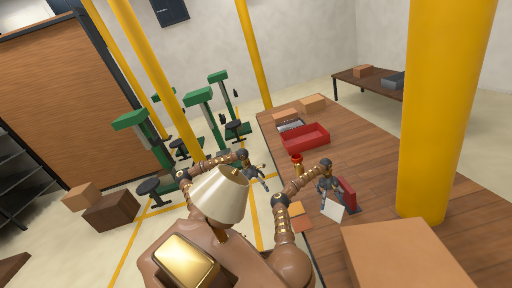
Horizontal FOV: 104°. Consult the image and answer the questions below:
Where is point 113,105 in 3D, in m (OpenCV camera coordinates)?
(-2.684, -0.725, 3.811)

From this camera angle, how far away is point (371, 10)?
5842mm

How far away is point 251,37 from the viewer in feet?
15.579

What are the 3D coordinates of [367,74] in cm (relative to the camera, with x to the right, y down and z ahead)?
(228.0, -142.1, 413.6)

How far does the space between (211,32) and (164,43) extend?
147.8 centimetres

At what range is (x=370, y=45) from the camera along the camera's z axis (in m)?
6.349

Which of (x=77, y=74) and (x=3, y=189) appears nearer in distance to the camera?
(x=77, y=74)

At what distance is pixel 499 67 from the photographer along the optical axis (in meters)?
3.437

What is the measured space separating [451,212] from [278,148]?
1617 millimetres

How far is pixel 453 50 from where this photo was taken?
77.2cm

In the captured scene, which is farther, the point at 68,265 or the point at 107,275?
the point at 68,265

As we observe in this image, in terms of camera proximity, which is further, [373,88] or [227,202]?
[373,88]

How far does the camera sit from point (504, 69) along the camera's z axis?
3.382 meters

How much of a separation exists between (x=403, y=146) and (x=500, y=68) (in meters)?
4.244

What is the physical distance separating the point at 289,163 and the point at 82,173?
4.649 m

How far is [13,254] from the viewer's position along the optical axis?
3579 mm

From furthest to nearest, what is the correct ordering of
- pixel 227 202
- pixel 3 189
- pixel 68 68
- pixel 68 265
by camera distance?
pixel 3 189
pixel 68 68
pixel 68 265
pixel 227 202

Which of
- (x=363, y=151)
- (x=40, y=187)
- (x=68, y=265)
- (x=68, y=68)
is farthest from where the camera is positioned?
(x=40, y=187)

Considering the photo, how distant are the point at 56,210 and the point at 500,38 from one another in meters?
9.094

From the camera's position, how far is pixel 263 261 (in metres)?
0.648

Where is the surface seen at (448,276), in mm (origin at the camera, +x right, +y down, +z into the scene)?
(785, 540, 825)

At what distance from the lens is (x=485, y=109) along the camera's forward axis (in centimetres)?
326.6

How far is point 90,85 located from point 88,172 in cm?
194.1
